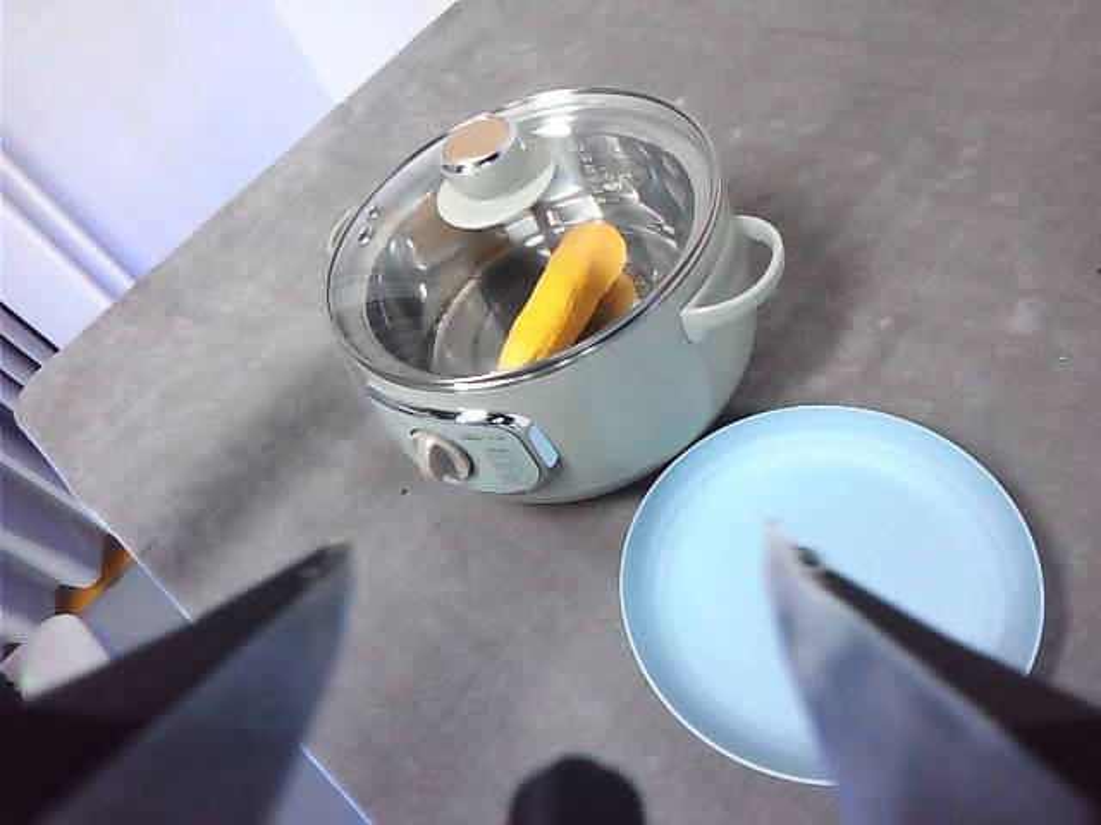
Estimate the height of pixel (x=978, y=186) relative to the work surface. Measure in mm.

0

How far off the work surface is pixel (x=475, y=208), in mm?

166

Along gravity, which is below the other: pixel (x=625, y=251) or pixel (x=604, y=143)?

pixel (x=625, y=251)

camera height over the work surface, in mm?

401

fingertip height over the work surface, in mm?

285

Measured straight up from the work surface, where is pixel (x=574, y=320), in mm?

67

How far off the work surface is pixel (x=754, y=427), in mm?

21

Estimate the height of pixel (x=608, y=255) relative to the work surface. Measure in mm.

72

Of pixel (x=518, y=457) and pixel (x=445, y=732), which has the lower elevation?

pixel (x=445, y=732)

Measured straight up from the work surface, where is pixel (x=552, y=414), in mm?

104

